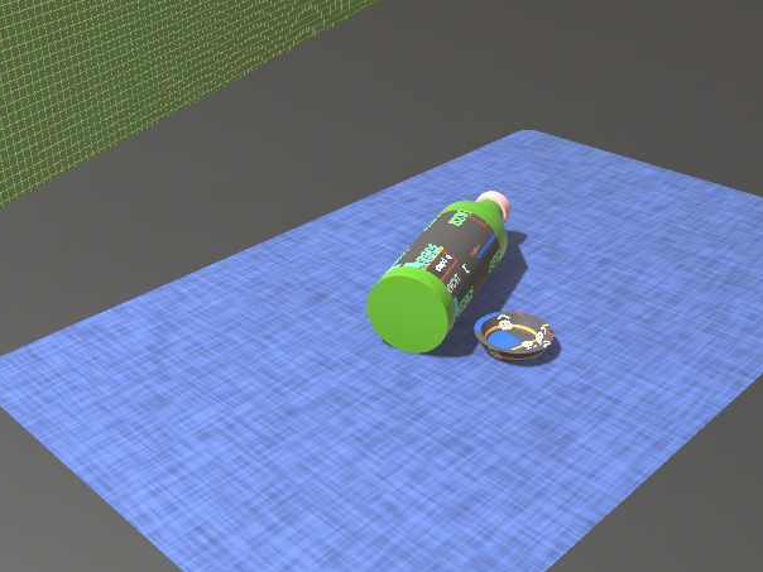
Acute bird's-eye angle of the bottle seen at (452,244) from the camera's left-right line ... 66 degrees
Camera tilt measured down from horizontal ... 30 degrees
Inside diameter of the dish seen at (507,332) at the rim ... 46 millimetres
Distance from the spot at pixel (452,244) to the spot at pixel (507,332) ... 75 millimetres
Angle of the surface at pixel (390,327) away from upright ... 0 degrees
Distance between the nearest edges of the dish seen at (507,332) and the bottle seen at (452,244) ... 12 millimetres
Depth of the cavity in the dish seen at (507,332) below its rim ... 10 millimetres
